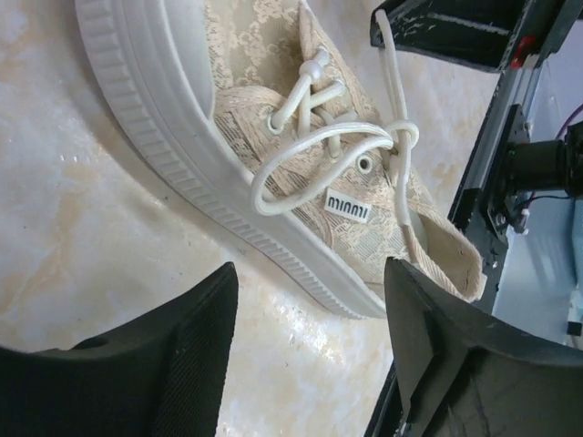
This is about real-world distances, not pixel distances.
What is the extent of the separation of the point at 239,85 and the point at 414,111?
0.22m

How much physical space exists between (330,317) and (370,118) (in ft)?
0.43

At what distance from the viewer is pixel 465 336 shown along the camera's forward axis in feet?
0.26

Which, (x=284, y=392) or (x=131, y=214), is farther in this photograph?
(x=284, y=392)

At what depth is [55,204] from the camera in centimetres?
15.0

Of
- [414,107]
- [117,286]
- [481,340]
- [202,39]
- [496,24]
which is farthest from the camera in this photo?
[414,107]

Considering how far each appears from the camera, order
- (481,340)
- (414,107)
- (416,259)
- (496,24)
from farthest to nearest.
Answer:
(414,107) > (496,24) > (416,259) > (481,340)

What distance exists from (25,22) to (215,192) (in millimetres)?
89

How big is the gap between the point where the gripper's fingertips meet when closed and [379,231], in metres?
0.05

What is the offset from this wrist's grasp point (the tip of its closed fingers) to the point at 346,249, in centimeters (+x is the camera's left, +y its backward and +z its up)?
(-1.7, -3.9, 0.4)

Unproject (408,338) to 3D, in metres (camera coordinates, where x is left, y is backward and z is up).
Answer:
(-0.035, -0.117, -0.036)

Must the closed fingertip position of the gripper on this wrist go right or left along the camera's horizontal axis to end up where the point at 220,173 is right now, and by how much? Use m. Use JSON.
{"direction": "left", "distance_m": 0.037}

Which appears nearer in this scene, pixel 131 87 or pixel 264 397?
pixel 131 87

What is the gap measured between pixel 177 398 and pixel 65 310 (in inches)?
3.61

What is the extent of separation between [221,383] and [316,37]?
0.15 meters

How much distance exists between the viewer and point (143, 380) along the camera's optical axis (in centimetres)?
6.7

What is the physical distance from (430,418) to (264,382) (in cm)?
14.3

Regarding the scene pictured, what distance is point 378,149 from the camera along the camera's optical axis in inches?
7.25

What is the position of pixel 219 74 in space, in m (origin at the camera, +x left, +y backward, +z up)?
(0.025, -0.142, 0.052)

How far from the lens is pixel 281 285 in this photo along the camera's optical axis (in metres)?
0.23

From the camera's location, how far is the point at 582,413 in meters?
0.04

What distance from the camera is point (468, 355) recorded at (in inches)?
2.81

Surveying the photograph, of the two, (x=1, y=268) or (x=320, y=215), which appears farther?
(x=320, y=215)

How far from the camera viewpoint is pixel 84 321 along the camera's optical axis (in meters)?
0.16

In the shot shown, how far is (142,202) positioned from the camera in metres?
0.17

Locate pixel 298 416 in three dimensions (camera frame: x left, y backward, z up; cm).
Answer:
(-0.4, -24.0, -12.1)

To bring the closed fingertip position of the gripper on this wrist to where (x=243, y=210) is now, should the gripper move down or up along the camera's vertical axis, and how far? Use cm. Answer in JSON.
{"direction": "up", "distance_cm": 2.3}
